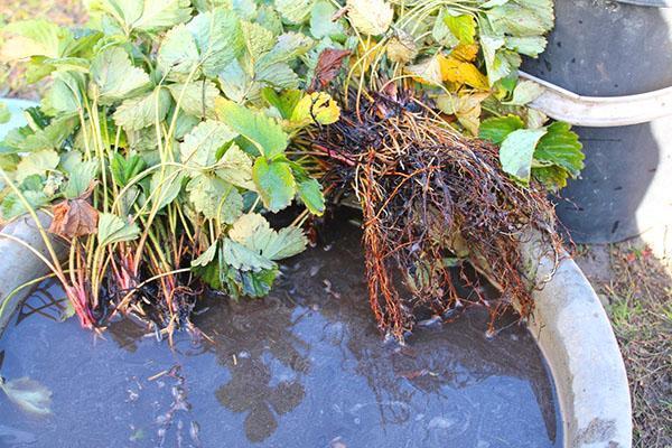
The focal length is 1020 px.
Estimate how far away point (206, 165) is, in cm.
75.6
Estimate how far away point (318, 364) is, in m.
0.778
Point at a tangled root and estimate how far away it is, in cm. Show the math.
Position in the image: (431, 208)
Endpoints: (346, 112), (525, 316)
Size in pixels = √((525 − 346)² + (316 − 112)²) = 271 px
Actual size ≈ 20.5 cm
Depth = focal length × actual size ÷ size in pixels = 1020 × 20.5 ÷ 271 = 77.2 cm
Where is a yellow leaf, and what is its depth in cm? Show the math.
Position in the image: (464, 109)
Endpoints: (438, 96), (479, 117)
Size in pixels = √((479 − 438)² + (117 − 96)²) = 46 px
Actual size ≈ 3.7 cm
Depth = focal length × actual size ÷ size in pixels = 1020 × 3.7 ÷ 46 = 82.0 cm
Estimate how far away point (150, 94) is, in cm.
80.1
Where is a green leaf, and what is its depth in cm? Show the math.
Position in the image: (267, 238)
Endpoints: (231, 227), (305, 248)
Size in pixels = √((305 − 231)² + (248 − 227)²) = 77 px
Actual size ≈ 6.0 cm
Depth = focal length × actual size ÷ size in pixels = 1020 × 6.0 ÷ 77 = 79.5 cm
